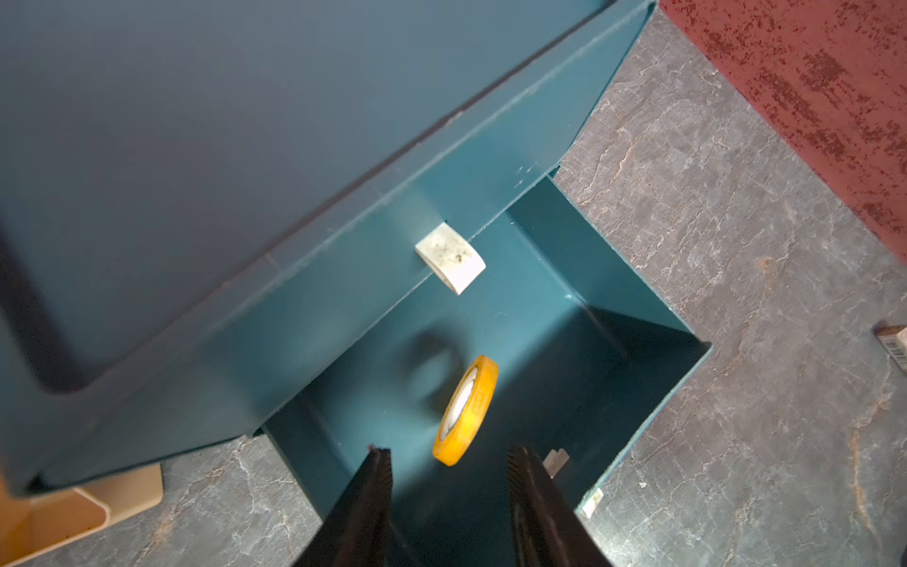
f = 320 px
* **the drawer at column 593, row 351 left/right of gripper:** right
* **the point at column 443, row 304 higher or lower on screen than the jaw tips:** higher
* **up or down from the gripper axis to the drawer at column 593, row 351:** down
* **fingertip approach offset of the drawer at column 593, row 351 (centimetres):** 11
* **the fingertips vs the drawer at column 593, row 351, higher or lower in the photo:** lower
